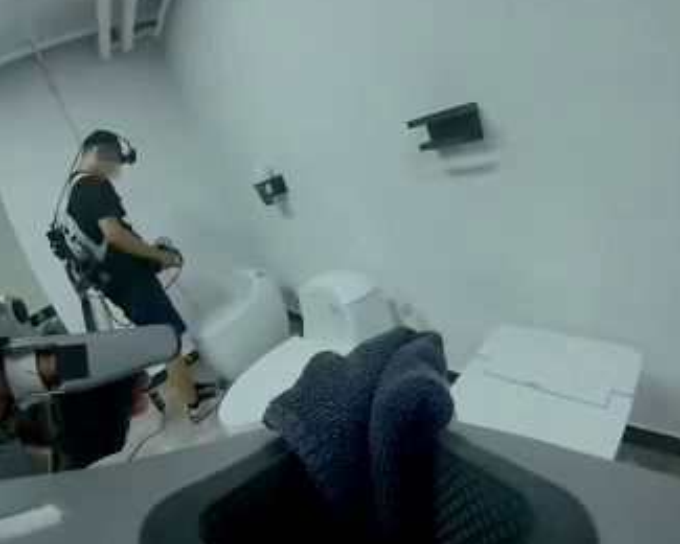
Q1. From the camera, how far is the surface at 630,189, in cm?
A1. 51.8 cm

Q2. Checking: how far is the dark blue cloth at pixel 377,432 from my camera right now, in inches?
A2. 3.4 in

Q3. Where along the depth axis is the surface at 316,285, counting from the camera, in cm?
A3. 127.4 cm

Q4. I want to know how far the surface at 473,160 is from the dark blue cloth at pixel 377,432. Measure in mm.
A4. 880 mm

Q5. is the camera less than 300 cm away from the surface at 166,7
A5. Yes

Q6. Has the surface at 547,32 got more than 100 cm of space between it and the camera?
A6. No

